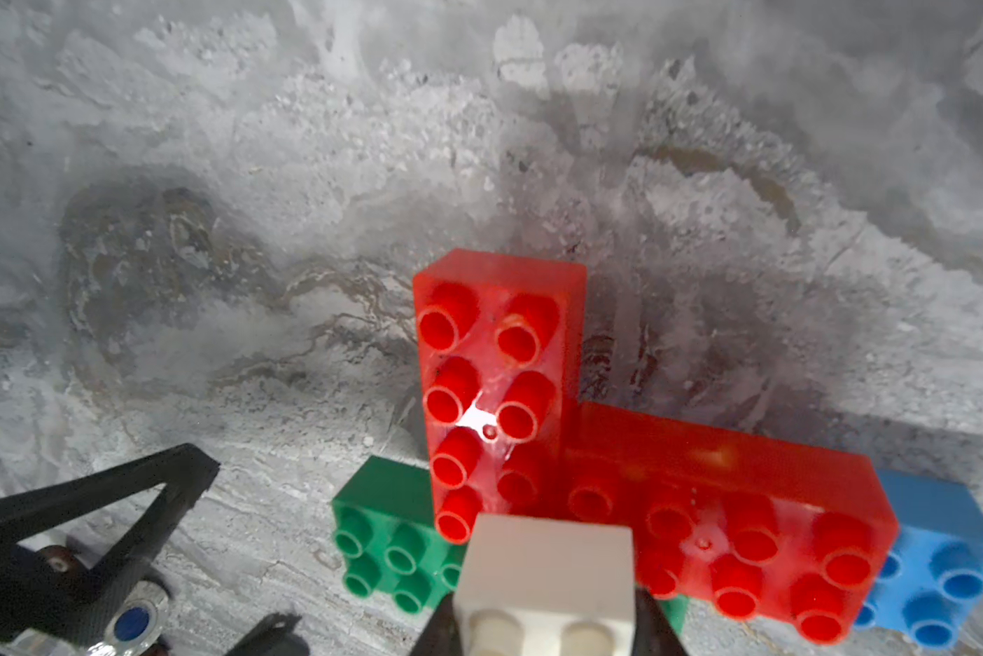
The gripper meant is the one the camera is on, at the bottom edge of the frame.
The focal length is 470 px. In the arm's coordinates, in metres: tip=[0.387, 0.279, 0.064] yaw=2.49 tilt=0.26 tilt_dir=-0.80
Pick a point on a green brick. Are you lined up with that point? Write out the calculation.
Green brick: at (405, 565)
Going straight down, the gripper lands at: (553, 619)
Error right in the image ≈ -0.046 m
Error up in the image ≈ -0.017 m (measured parallel to the ground, though from here the point appears above the landing spot)
Image right, in the arm's axes = (cos(yaw), sin(yaw)) = (cos(2.49), sin(2.49)) = (-0.795, 0.606)
Image up, in the arm's axes = (-sin(yaw), cos(yaw)) = (-0.606, -0.795)
Move = error right × image right + error up × image up = -0.046 × (-0.795, 0.606) + (-0.017) × (-0.606, -0.795) = (0.047, -0.014) m
New position = tip + move = (0.387, 0.279) + (0.047, -0.014) = (0.434, 0.265) m
Length of the move = √(0.047² + (-0.014)²) = 0.049 m
Lined up (within 0.02 m)? 0.049 ≥ 0.02, so no
